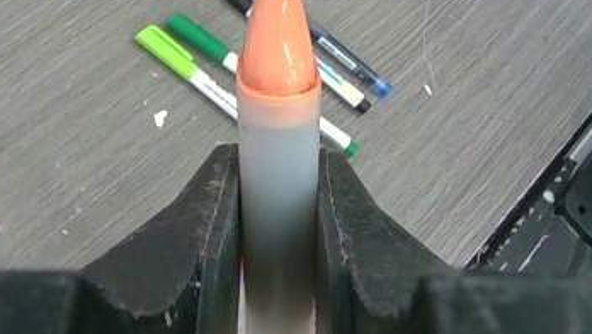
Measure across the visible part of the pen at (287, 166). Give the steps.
Actual size: about 1.4 cm
Endpoints: (239, 166), (317, 166)
Apparent size = 317 - 239 = 78 px
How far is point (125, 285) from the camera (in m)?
0.075
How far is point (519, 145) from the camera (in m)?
0.465
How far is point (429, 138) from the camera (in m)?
0.444
